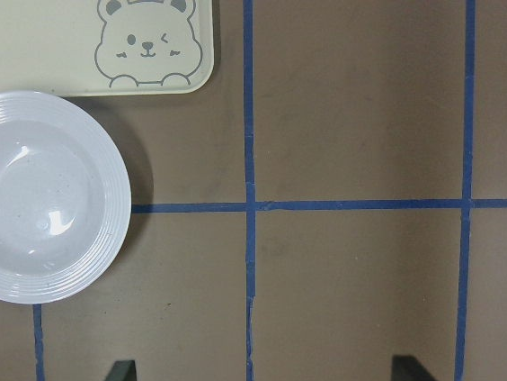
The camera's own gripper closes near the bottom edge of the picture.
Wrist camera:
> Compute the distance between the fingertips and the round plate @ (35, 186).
39.0 cm.
